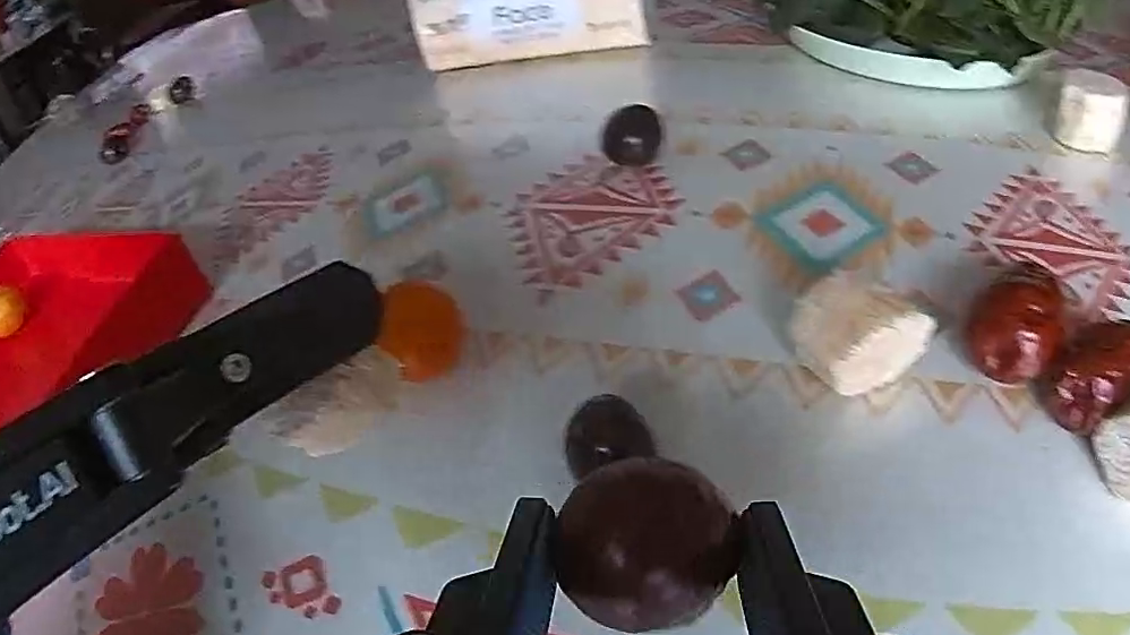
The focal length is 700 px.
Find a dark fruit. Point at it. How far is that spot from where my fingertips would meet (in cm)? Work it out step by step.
Where the fingertips would meet: pixel (645, 531), depth: about 12.9 cm
Dark fruit: pixel (648, 541), depth: about 10.6 cm
Ahead = object depth - fingertip depth = 10.6 - 12.9 = -2.3 cm
Right of the fingertips: about 0.0 cm
Down from the fingertips: about -0.5 cm
Distance = sqrt(ahead^2 + right^2 + down^2) = sqrt((-2.3)^2 + 0.0^2 + (-0.5)^2) = 2.4 cm
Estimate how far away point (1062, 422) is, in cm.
16.6
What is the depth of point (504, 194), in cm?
28.6
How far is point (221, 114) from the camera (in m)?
0.435
